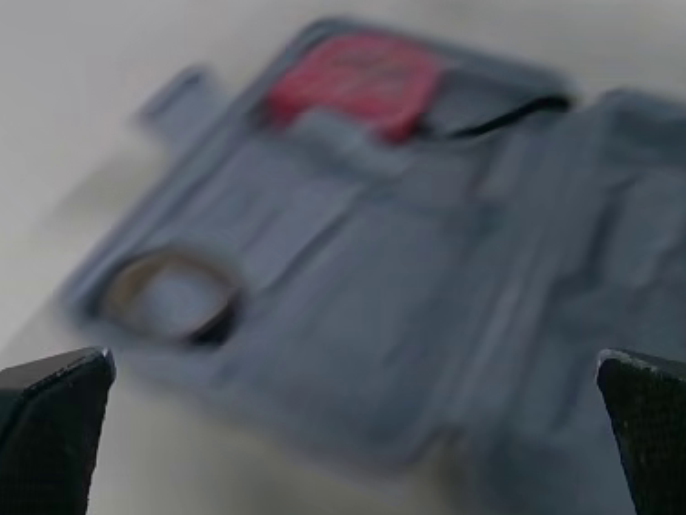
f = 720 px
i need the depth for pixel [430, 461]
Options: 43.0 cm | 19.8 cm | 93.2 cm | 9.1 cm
19.8 cm
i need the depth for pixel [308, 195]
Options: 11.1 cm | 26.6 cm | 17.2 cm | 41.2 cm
26.6 cm
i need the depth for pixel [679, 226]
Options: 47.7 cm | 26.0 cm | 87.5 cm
26.0 cm
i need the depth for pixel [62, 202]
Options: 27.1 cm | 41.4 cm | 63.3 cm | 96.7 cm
27.1 cm
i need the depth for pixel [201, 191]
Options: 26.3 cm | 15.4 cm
26.3 cm
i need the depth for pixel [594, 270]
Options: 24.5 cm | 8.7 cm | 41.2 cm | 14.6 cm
24.5 cm
